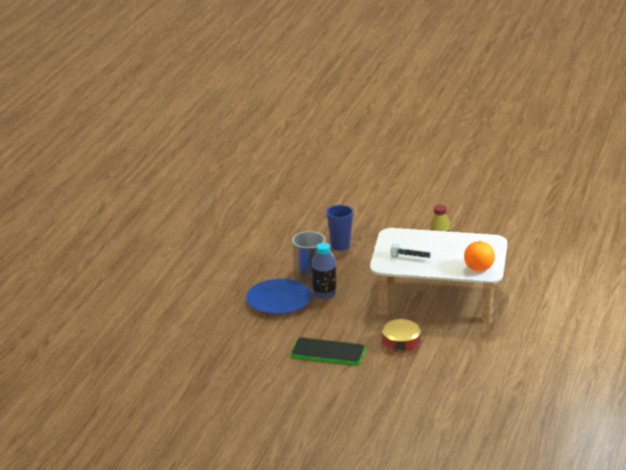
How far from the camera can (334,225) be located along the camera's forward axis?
375.1 centimetres

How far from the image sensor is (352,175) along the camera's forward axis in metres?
4.135

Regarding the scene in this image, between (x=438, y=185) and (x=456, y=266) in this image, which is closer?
(x=456, y=266)

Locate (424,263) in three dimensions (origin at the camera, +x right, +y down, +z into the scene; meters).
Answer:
(0.252, 0.065, 3.499)

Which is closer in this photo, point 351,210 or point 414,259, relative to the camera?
point 414,259

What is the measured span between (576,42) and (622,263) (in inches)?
53.91

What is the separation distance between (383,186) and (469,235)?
0.519m

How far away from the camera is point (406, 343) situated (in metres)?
3.387

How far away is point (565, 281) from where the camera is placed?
3.644 metres

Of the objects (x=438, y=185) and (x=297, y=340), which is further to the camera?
(x=438, y=185)

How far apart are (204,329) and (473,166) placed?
3.375 ft

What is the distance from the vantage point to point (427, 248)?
3560 millimetres

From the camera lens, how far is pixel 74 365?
338.0cm

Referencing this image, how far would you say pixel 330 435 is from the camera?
3144 millimetres

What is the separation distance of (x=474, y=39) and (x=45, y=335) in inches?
79.21

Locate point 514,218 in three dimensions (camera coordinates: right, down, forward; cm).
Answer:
(50.8, -4.1, 391.2)

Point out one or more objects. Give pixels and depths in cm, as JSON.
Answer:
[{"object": "bolt", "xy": [407, 252], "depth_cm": 351.0}, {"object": "cup", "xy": [339, 226], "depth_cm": 374.8}]

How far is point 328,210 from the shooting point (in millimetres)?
3771
